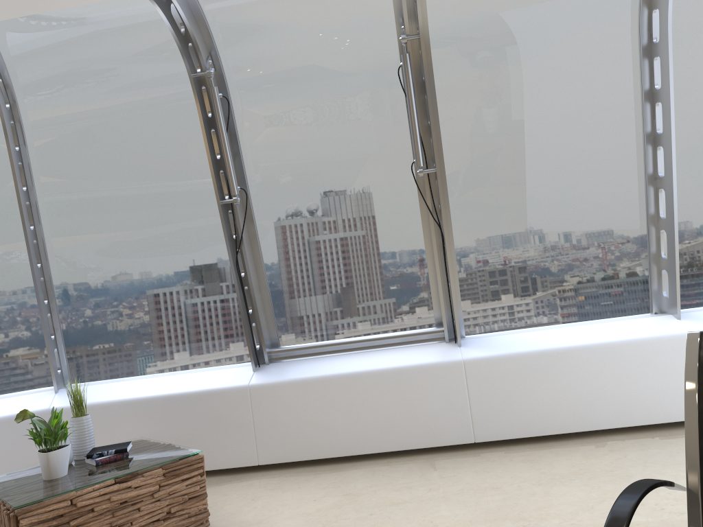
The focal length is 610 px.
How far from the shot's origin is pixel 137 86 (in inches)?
173

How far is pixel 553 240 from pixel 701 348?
2877 millimetres

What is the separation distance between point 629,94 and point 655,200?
776 mm

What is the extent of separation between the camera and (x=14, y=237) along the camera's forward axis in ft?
15.4

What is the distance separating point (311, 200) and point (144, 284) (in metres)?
1.50

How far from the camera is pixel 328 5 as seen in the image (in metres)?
4.02

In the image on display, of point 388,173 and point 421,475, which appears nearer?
point 421,475

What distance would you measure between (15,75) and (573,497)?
4.52 m

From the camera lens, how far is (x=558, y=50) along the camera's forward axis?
418 cm

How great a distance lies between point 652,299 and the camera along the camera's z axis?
4542mm

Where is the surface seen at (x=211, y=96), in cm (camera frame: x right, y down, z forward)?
(-95, -113, 412)

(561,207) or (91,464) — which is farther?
(561,207)

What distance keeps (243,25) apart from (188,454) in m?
2.77

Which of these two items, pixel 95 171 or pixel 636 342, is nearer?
pixel 636 342

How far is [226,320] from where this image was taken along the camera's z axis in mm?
4844

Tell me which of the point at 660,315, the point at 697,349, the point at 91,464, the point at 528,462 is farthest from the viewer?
the point at 660,315

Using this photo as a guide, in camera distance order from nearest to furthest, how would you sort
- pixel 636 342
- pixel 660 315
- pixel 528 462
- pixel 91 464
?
pixel 91 464, pixel 528 462, pixel 636 342, pixel 660 315

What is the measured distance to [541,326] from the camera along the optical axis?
4.68 m

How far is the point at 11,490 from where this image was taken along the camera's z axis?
3.11 m

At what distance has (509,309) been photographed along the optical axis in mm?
4662

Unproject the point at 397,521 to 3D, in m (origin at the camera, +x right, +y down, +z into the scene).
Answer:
(0.24, 1.32, 3.13)

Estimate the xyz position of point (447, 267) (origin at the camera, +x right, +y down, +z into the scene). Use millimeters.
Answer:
(712, 33, 4526)

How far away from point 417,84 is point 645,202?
186cm
